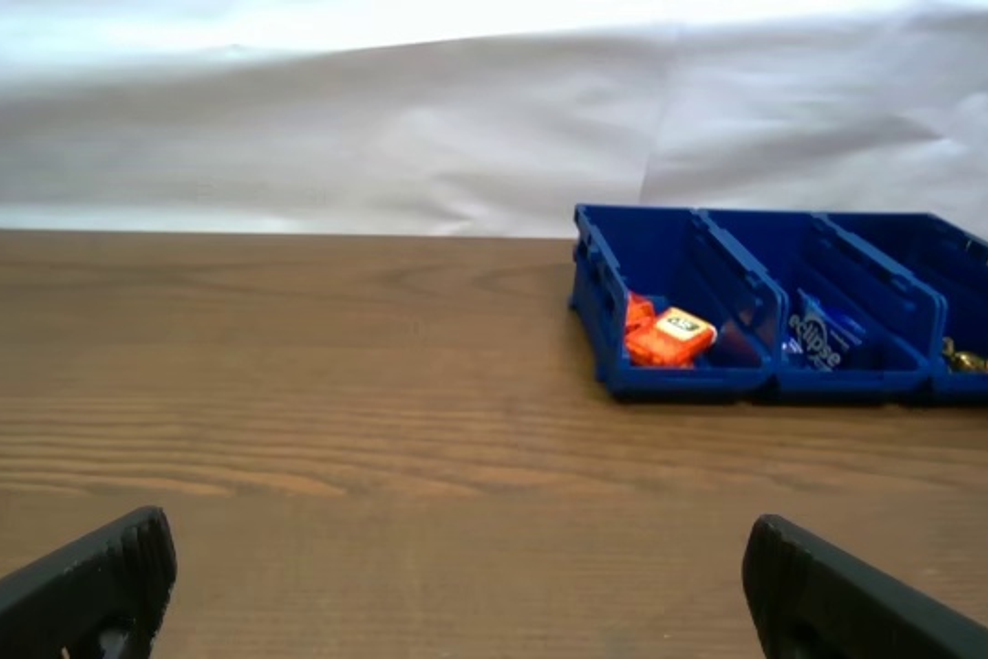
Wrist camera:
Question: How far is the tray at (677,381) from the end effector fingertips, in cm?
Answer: 31.6 centimeters

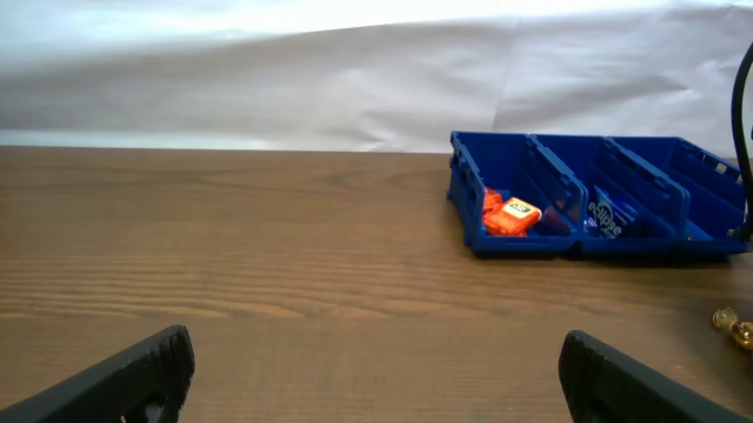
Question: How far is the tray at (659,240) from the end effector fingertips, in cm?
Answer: 39.7 centimeters

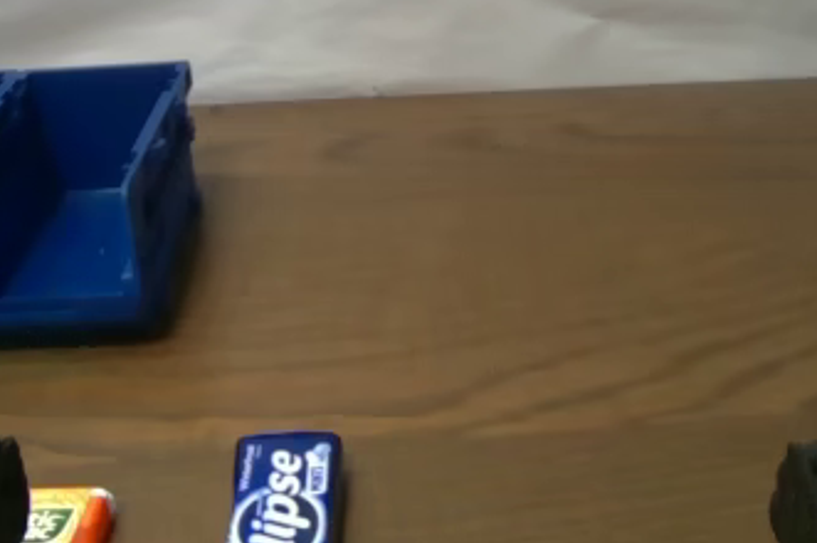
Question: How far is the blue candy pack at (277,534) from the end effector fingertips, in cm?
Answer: 18.5 centimeters

